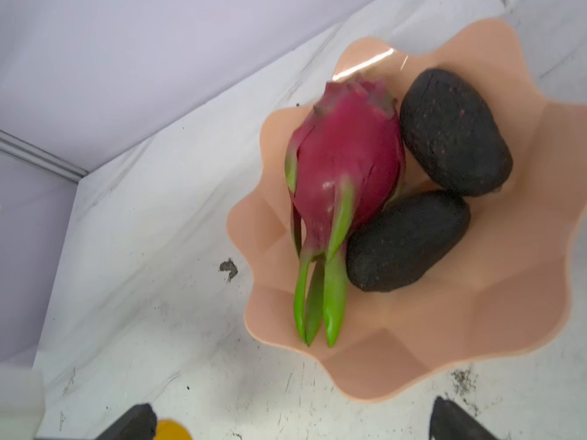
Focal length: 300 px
real length of the blackish bumpy oval fruit near x=453, y=139? A rough figure will do. The length of the blackish bumpy oval fruit near x=453, y=139 is about 89 millimetres.
